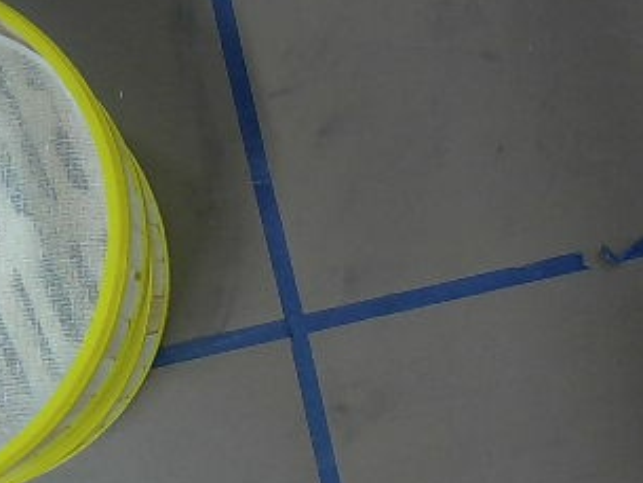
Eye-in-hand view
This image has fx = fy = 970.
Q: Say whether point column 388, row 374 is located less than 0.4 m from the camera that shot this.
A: no
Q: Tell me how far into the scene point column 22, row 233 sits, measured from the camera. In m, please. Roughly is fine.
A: 0.41
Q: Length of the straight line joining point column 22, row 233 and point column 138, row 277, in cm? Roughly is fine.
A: 5
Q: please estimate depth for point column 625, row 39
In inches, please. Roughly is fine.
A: 20
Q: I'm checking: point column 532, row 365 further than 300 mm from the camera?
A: yes
